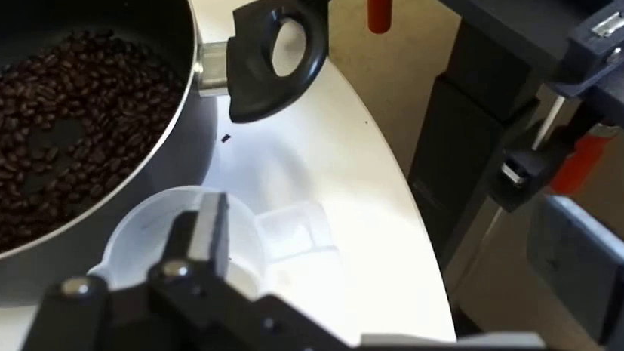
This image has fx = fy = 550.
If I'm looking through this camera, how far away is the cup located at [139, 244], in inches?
about 11.1in
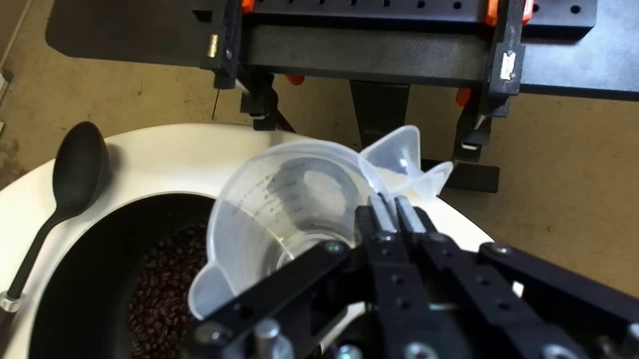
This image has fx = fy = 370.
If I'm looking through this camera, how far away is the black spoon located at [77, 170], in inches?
about 15.6in
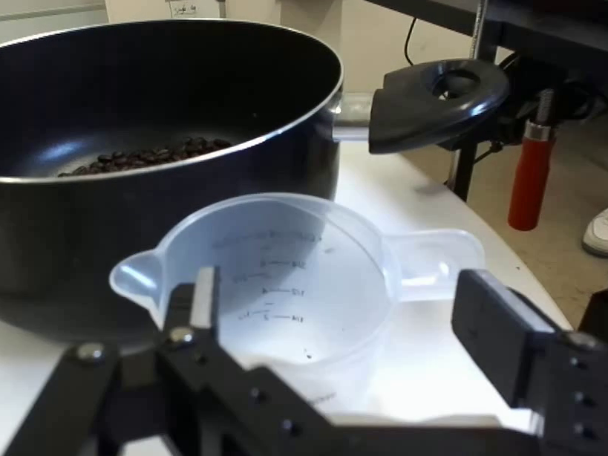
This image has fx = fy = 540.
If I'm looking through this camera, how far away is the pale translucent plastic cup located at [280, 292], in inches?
about 8.5in
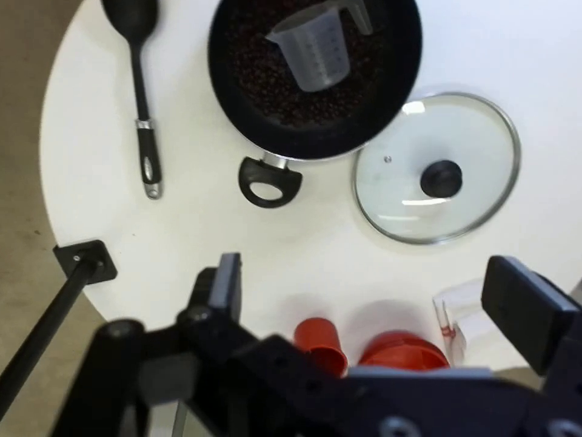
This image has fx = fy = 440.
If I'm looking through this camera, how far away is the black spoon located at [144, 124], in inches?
about 23.5in
